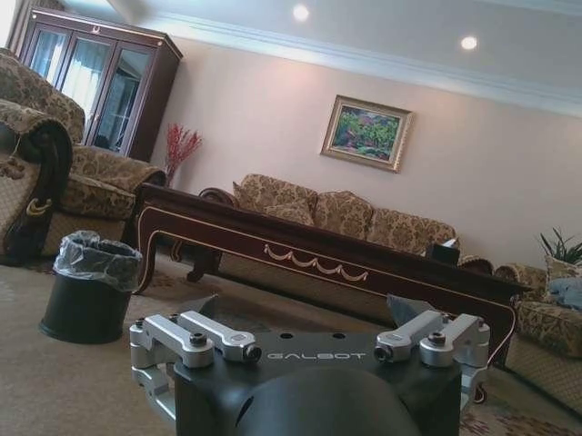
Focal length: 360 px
### Measure the bin near [89, 286] for me, longest side. I need it in m. No need to be exact.
0.3m

### Q: distance between the table near [309, 255] and the bin near [89, 286]? I need it in m. No need to be exact.
0.8m

